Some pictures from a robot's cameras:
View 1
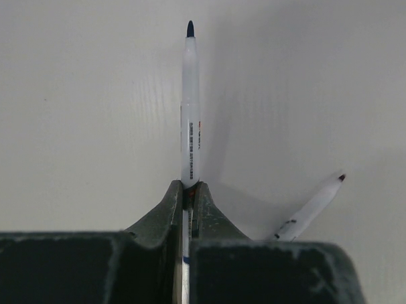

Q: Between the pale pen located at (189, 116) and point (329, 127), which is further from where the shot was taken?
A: point (329, 127)
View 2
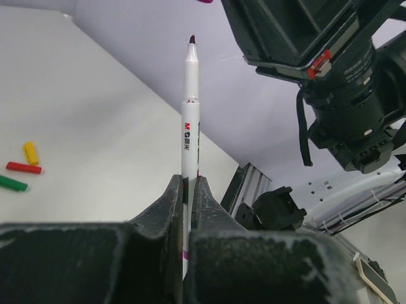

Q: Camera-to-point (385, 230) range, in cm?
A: 79.9
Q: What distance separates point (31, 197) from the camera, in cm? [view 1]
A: 19.6
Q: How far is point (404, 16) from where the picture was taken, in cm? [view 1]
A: 14.6
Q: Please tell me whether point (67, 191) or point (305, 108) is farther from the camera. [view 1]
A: point (67, 191)
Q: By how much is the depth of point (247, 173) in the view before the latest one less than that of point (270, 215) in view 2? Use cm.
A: 27.5
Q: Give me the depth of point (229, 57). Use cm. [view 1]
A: 16.5
